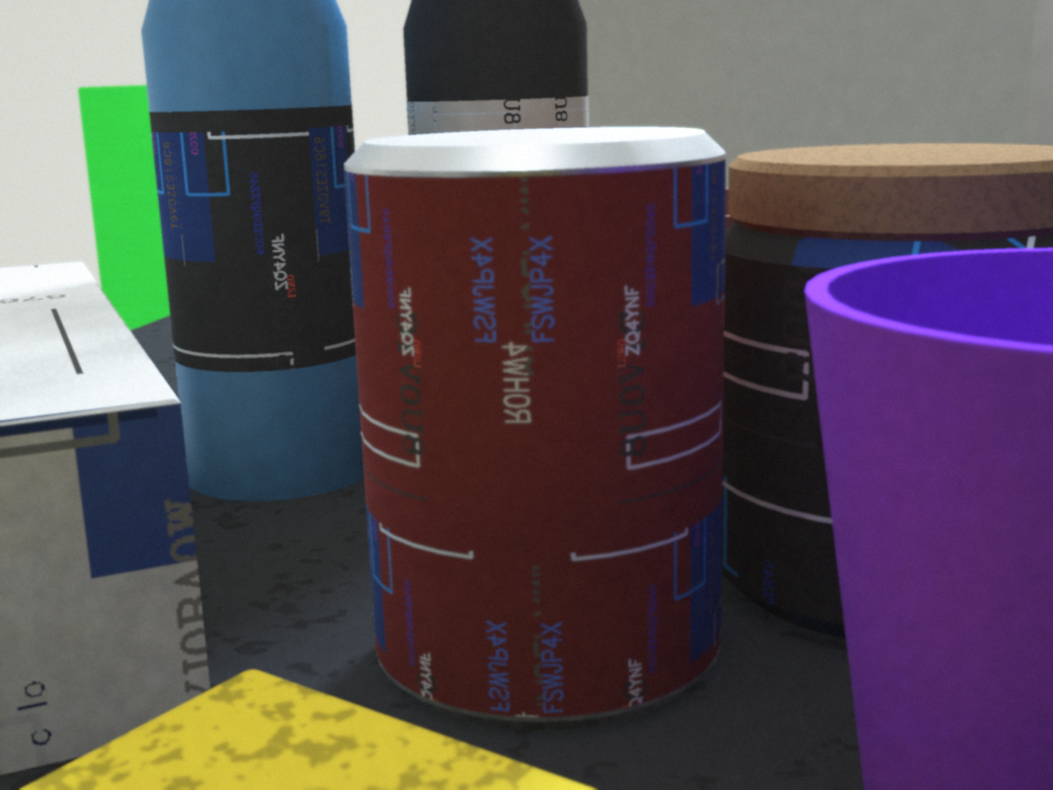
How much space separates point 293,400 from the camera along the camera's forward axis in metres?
0.37

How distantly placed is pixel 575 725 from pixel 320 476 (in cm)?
16.3

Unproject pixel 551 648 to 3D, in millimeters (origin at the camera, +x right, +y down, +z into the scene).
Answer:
(5, 47, 227)

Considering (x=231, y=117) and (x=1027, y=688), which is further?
(x=231, y=117)

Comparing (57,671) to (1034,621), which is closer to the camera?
(1034,621)

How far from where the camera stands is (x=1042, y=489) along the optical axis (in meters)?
0.14

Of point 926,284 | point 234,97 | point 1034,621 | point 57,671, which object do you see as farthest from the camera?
point 234,97

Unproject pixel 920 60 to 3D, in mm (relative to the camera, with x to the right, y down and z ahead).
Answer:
(1262, -1071, 3937)

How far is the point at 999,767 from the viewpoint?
0.15 metres

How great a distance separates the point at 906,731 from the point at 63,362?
0.18 meters

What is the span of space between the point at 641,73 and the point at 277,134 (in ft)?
15.49

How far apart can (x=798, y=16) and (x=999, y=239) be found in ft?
14.13

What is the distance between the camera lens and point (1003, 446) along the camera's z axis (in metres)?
0.14

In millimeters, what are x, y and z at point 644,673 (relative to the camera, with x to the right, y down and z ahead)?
(22, 53, 233)

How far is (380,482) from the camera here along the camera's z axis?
23.8 centimetres

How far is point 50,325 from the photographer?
0.979ft

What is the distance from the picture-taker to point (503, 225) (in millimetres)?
208

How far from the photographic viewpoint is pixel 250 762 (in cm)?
16.0

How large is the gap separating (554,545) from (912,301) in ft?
0.25

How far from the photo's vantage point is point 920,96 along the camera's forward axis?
396.3 cm

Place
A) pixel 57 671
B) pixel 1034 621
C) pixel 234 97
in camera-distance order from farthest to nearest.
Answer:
pixel 234 97, pixel 57 671, pixel 1034 621

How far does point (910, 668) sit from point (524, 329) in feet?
0.28

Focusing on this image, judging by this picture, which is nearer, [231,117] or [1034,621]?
[1034,621]
